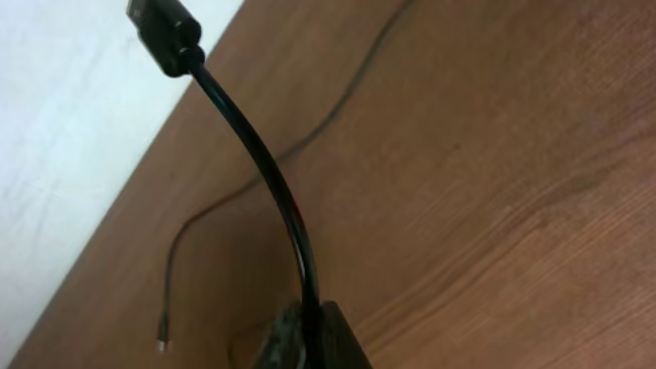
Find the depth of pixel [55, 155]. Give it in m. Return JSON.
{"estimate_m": 0.548}
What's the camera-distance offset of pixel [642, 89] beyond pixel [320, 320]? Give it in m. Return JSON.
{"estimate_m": 0.205}
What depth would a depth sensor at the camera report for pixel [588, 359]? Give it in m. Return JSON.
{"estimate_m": 0.296}
